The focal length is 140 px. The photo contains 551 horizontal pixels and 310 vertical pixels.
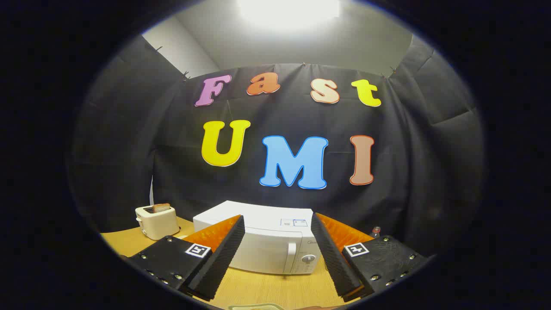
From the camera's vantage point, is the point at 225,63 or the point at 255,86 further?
the point at 225,63

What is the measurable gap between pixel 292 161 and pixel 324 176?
179 millimetres

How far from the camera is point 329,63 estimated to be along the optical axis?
1411 mm

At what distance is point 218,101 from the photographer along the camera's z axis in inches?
32.03

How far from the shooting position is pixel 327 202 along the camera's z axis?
63.5 cm

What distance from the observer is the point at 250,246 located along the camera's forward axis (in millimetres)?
324

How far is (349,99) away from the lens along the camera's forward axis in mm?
715

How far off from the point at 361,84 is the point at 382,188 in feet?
2.588

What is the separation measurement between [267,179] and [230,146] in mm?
295

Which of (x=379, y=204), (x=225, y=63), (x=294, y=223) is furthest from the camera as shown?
(x=225, y=63)

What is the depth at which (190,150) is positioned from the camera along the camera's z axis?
0.760 metres

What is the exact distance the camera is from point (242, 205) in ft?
1.901

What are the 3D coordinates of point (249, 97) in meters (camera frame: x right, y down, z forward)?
(-0.189, -0.455, 0.792)

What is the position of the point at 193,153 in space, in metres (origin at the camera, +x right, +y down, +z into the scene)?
(-0.537, -0.047, 0.755)

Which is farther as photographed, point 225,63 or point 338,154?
point 225,63

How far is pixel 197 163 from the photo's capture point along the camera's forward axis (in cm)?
74.5

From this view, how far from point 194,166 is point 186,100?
2.046 feet
